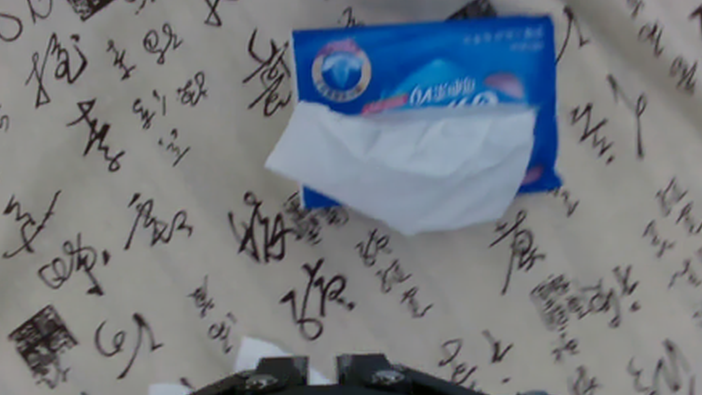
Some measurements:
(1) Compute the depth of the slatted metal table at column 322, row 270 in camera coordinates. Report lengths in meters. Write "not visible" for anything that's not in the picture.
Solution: not visible
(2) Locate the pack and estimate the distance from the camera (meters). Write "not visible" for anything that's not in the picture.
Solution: column 453, row 61, 0.367m
